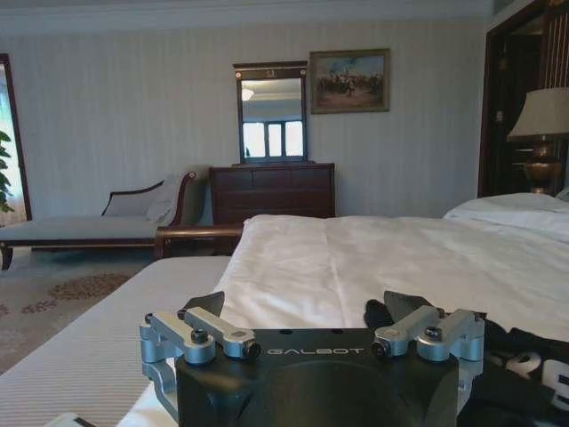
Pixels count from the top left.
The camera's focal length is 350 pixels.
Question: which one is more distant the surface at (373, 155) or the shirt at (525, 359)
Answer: That's the surface at (373, 155).

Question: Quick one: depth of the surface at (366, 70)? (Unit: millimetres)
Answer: The depth is 3504 mm.

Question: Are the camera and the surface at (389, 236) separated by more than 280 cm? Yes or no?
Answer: no

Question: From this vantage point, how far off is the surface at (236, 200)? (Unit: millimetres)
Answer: Looks like 3254 mm.

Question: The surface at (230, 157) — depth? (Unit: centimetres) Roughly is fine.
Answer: It's 365 cm away.

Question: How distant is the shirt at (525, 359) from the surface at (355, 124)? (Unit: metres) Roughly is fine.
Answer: It comes to 3.40 m.

